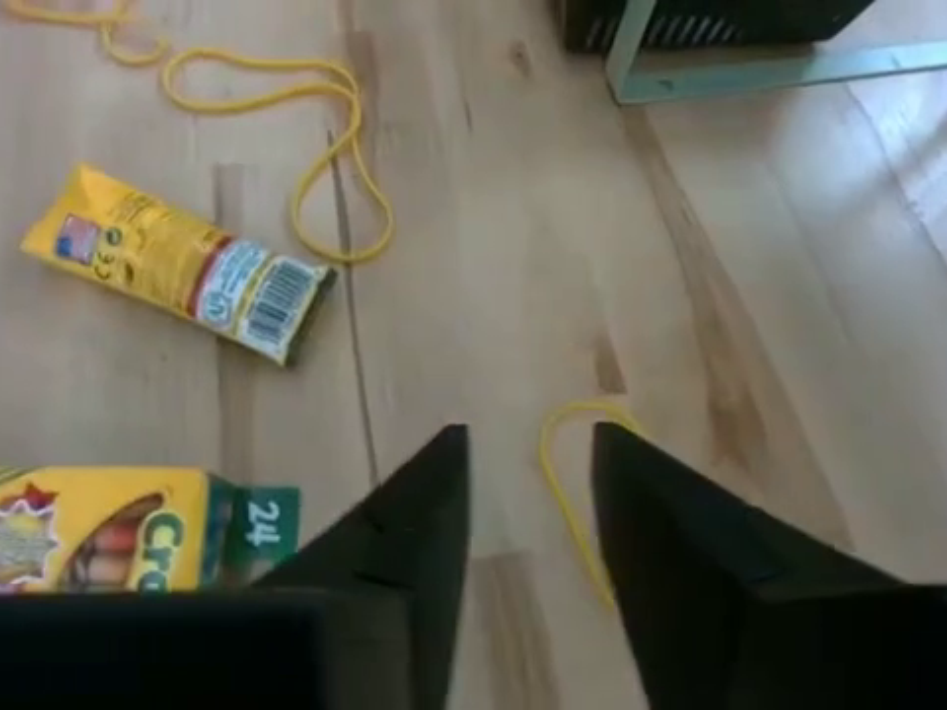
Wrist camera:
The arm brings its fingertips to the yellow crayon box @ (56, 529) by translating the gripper 5 inches to the left, 2 inches down and 2 inches forward.
